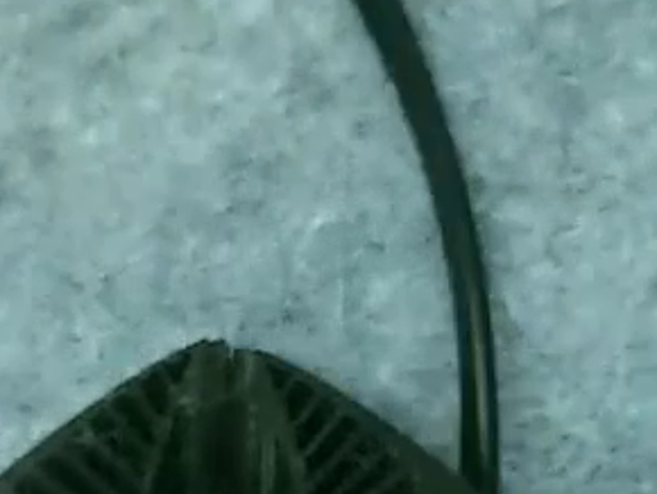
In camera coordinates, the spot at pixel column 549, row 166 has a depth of 11.9 centimeters.
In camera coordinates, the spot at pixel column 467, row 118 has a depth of 11.9 centimeters.
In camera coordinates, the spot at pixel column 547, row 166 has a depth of 12.0 centimeters.
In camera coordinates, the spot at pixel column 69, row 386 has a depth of 13.0 centimeters.
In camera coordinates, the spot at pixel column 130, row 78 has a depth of 12.0 centimeters.
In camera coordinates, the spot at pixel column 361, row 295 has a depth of 12.5 centimeters.
